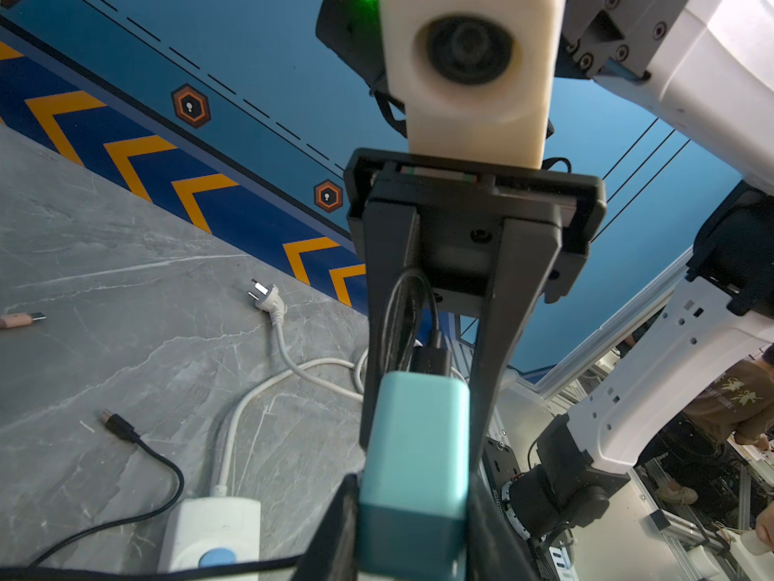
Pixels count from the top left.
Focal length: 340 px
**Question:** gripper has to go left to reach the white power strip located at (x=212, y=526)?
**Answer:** Yes.

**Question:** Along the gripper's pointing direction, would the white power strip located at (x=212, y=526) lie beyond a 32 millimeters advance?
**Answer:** Yes.

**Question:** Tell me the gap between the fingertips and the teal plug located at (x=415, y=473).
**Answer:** About 0.6 inches.

